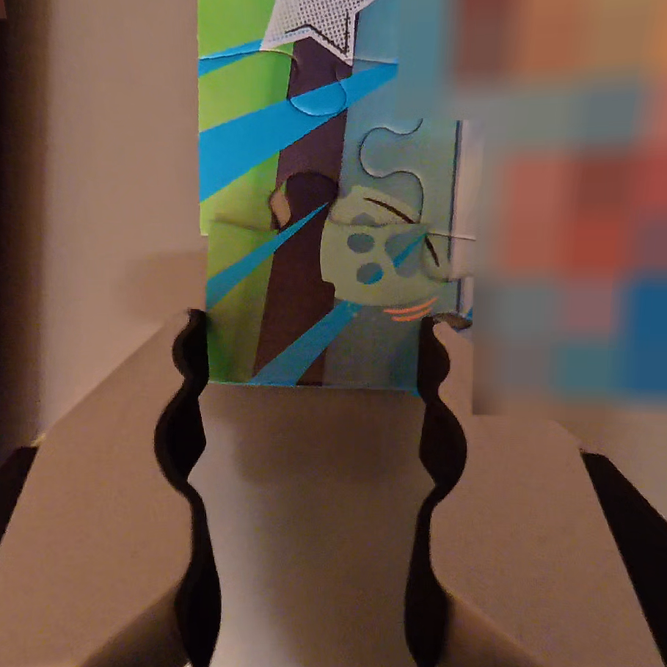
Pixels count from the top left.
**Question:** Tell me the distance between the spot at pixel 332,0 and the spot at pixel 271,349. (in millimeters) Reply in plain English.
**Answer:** Somewhere around 95 millimeters.

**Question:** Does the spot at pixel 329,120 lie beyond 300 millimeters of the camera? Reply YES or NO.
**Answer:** NO

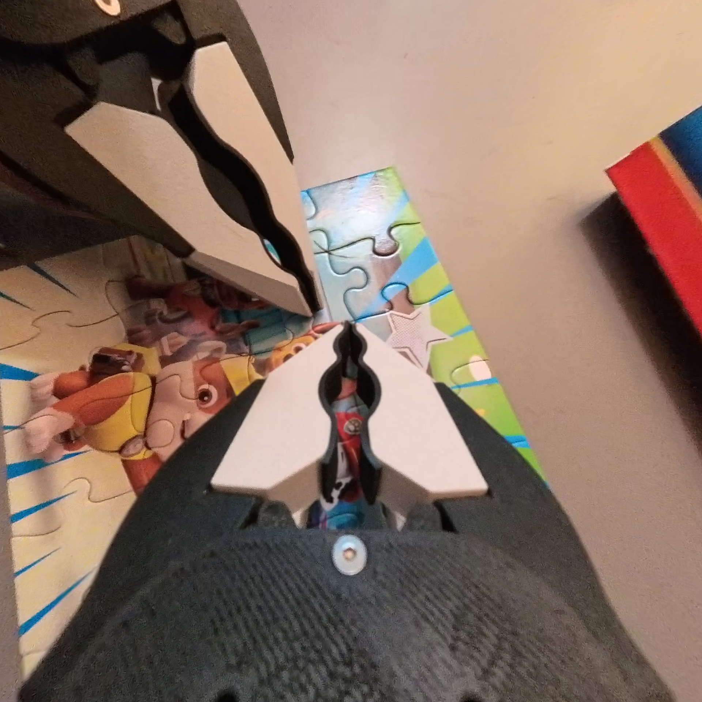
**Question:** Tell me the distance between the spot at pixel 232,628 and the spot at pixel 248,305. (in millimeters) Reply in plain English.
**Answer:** Somewhere around 139 millimeters.

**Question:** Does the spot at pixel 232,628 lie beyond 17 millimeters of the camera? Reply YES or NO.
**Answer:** YES

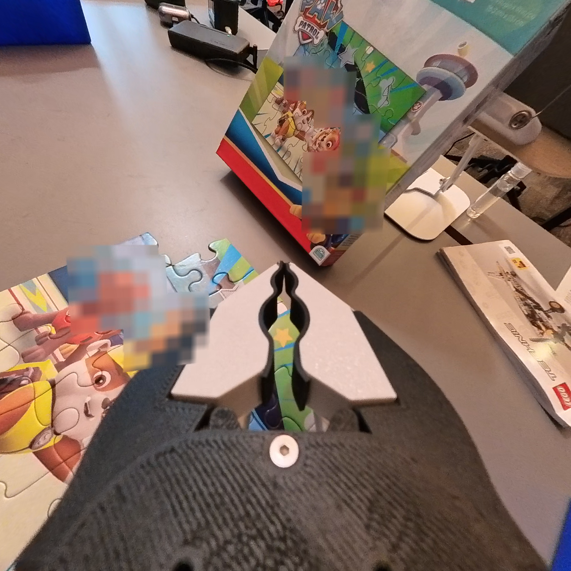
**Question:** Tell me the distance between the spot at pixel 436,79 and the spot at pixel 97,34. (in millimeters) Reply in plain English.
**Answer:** Somewhere around 541 millimeters.

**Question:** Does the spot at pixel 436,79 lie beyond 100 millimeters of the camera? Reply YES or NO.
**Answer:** YES

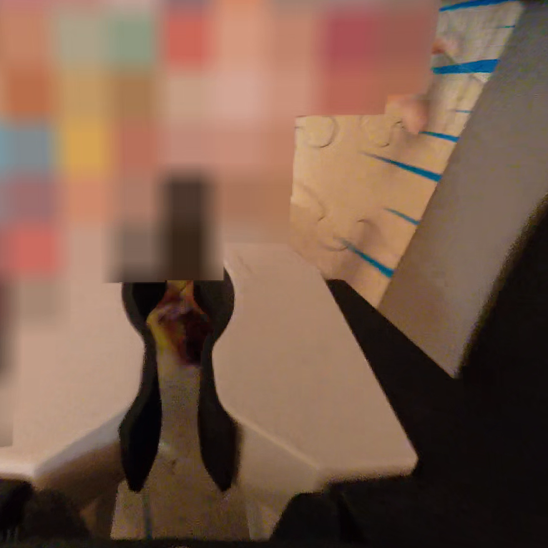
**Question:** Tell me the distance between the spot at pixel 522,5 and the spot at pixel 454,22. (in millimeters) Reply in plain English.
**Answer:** Somewhere around 42 millimeters.

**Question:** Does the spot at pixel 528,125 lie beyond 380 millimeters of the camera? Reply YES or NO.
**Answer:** NO

